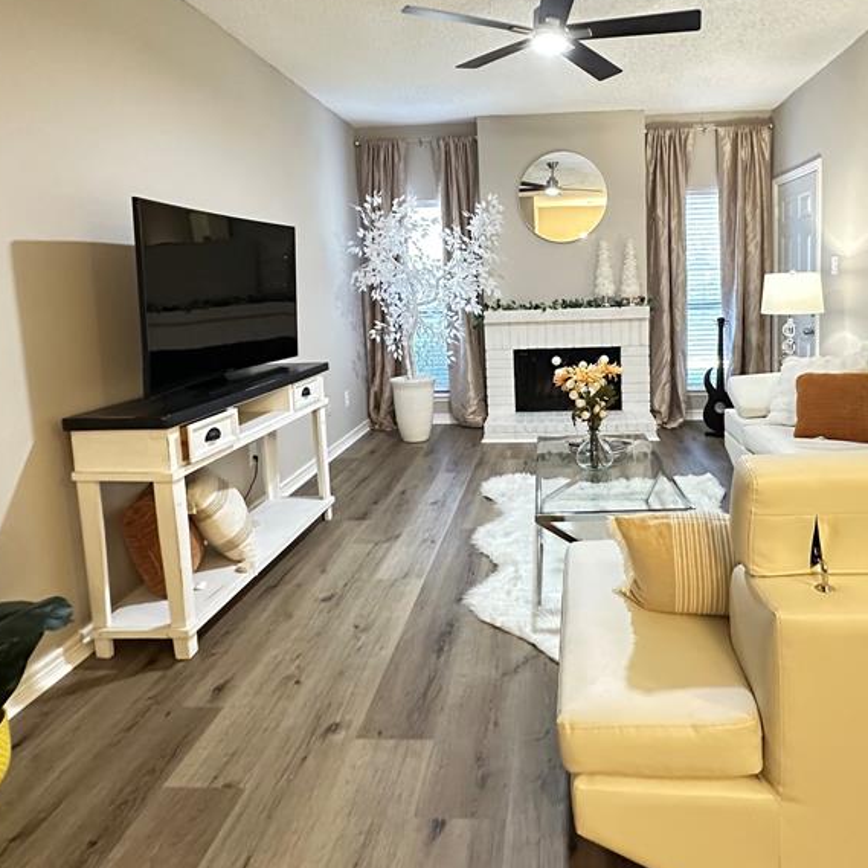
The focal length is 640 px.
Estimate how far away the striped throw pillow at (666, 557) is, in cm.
164.2
